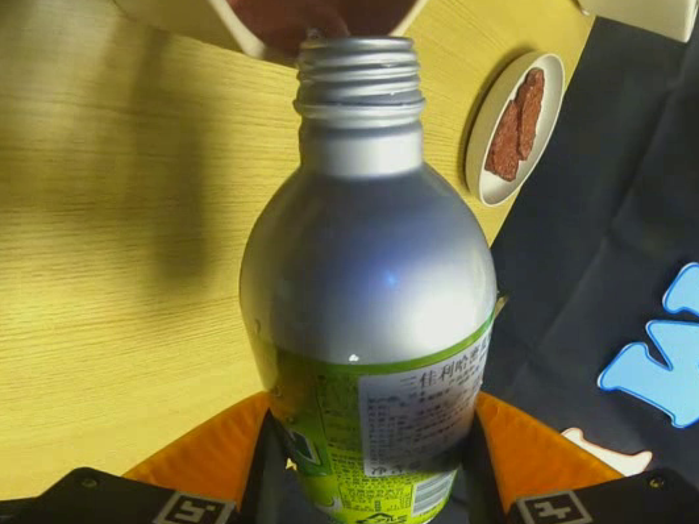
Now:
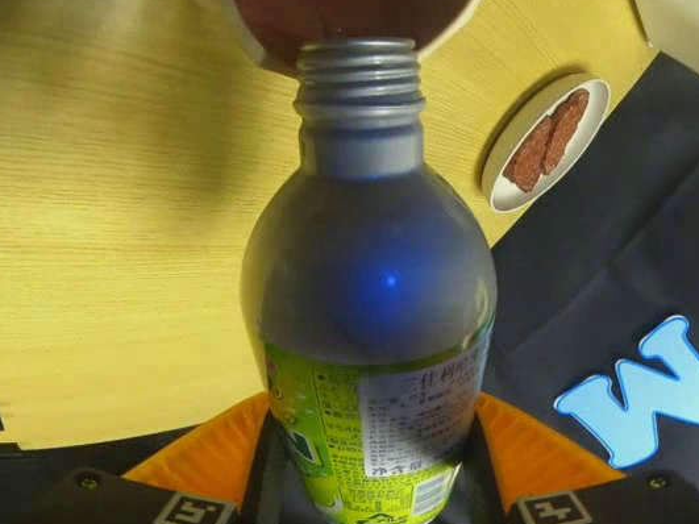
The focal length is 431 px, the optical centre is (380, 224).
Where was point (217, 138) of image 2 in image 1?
[203, 181]
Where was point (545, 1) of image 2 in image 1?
out of view
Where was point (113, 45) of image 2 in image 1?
[78, 99]
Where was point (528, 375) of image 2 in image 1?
[558, 363]
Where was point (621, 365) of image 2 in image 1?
[652, 326]
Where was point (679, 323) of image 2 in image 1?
[695, 270]
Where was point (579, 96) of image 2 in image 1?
[535, 75]
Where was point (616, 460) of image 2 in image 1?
[676, 423]
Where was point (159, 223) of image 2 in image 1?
[164, 281]
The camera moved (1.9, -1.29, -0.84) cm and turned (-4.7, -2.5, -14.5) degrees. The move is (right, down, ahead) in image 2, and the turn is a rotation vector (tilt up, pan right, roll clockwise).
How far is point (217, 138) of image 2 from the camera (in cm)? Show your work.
Match in image 1: (203, 181)
Lens distortion: too large to triangulate
Estimated depth ≈ 25.6 cm
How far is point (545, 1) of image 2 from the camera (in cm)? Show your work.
Match in image 1: out of view, so can't triangulate
Estimated depth ≈ 31.0 cm
